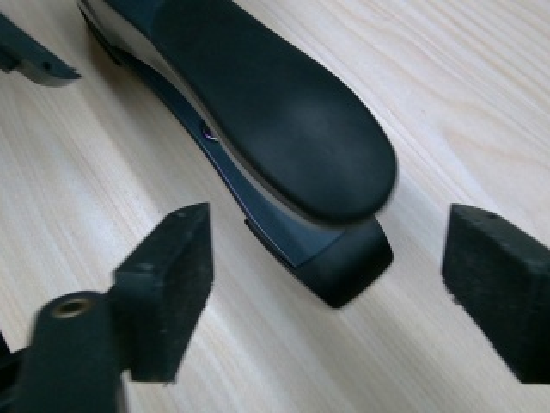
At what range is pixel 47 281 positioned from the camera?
19.8cm

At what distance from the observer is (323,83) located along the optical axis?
0.322 feet

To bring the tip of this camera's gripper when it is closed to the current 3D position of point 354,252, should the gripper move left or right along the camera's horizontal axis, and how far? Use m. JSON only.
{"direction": "right", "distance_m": 0.021}

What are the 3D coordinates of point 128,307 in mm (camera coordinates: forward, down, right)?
(68, 18, -26)

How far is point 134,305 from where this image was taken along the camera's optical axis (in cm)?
6.8

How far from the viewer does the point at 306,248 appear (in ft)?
0.552

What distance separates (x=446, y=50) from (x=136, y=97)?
0.599 ft

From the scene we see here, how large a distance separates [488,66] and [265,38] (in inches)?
6.24

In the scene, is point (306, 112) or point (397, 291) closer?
point (306, 112)

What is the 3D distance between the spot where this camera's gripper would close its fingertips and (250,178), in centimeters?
2.9

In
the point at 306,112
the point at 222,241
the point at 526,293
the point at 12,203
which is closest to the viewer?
the point at 526,293

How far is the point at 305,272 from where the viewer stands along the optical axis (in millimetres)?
167

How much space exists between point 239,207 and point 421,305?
98 mm

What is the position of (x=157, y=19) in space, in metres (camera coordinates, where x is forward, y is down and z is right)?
(0.121, -0.060, -0.037)

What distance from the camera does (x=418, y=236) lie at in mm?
180

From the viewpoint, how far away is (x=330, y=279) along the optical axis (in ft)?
0.550

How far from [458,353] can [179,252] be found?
0.145 metres

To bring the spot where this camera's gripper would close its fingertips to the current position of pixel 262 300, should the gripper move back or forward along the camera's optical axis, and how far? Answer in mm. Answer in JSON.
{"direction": "forward", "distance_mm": 69}

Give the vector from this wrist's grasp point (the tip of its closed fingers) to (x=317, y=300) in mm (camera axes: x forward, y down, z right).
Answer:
(66, 38, 5)

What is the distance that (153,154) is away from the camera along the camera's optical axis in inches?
8.35

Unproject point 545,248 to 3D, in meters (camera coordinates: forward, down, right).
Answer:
(0.073, 0.009, 0.055)

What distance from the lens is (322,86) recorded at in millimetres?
98

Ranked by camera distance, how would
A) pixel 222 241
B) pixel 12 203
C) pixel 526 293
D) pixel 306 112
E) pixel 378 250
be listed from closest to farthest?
pixel 526 293
pixel 306 112
pixel 378 250
pixel 222 241
pixel 12 203

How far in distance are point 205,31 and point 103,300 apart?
84 millimetres

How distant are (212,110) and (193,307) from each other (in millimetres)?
52

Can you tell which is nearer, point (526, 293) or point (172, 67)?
point (526, 293)
